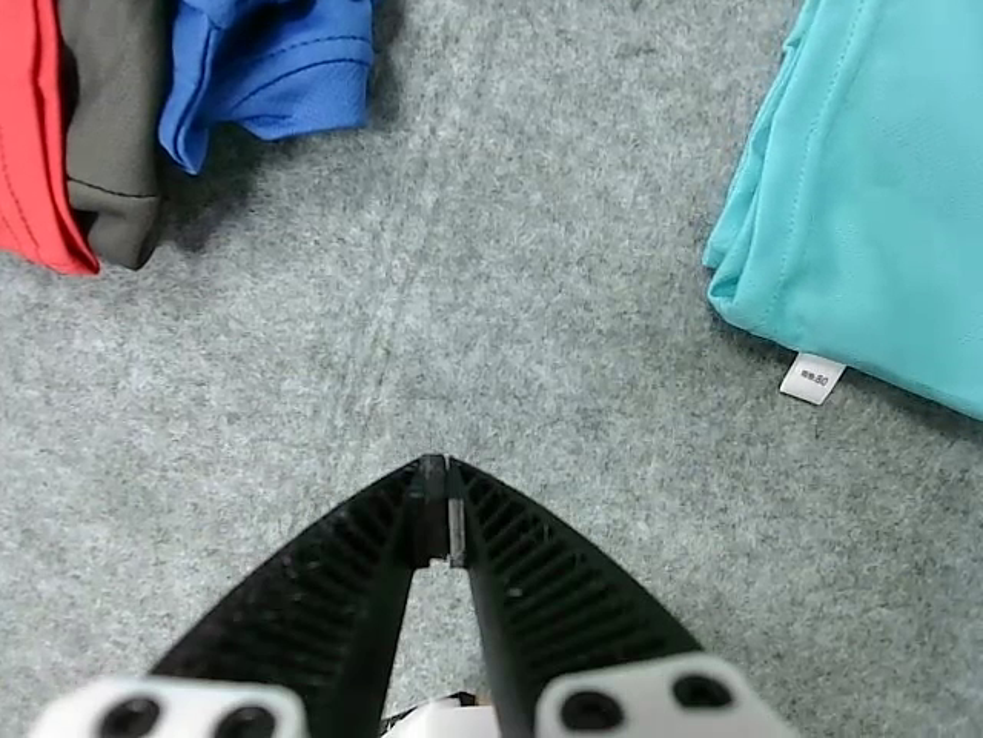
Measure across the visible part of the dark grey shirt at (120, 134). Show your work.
Physical span: about 2.4 cm
Opposite edges: (66, 134), (154, 134)
Span in pixels = 154 - 66 = 88 px
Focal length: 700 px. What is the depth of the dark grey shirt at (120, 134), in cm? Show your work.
Distance = focal length * physical span / span in pixels = 700 * 2.4 / 88 = 19.1 cm
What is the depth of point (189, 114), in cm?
17.8
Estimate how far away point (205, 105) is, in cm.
18.3
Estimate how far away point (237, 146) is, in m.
0.220
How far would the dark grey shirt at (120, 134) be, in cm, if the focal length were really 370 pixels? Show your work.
Distance = focal length * physical span / span in pixels = 370 * 2.4 / 88 = 10.1 cm
